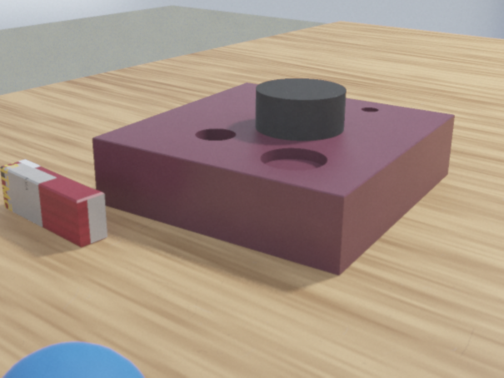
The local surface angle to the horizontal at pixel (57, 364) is 9°.
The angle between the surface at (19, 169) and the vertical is 88°.
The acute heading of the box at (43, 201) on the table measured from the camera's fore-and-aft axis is 48°.
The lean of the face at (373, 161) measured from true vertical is 90°.
